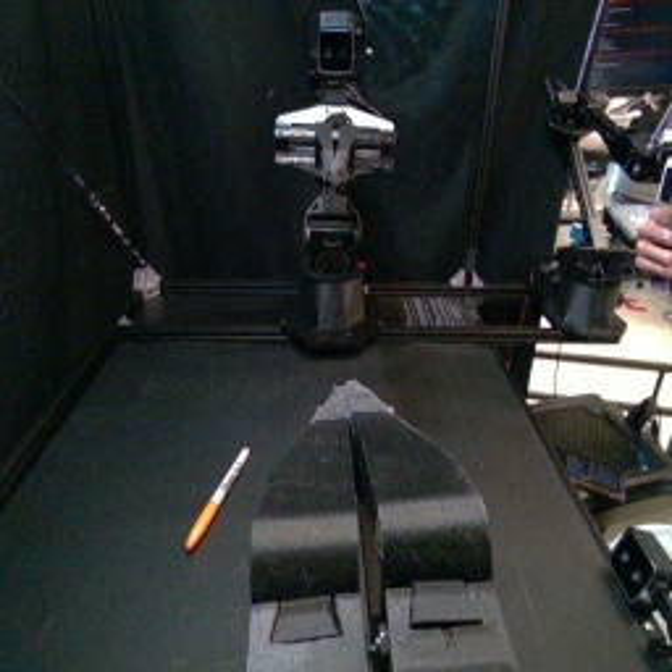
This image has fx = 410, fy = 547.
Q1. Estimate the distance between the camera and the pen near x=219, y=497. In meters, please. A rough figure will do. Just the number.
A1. 0.51

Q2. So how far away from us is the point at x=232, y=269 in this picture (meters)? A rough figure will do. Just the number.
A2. 0.98

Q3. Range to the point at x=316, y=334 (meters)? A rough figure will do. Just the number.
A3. 0.77

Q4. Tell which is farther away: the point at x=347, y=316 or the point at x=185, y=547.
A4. point at x=347, y=316

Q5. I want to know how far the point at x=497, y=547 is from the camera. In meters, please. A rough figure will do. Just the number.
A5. 0.48

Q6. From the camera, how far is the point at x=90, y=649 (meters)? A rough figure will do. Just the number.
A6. 0.39

